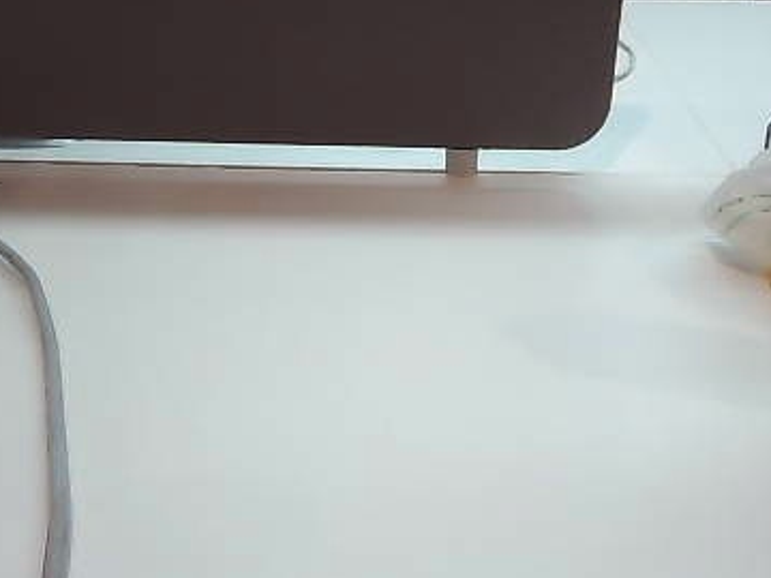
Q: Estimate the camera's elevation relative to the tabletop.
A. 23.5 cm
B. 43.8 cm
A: A.
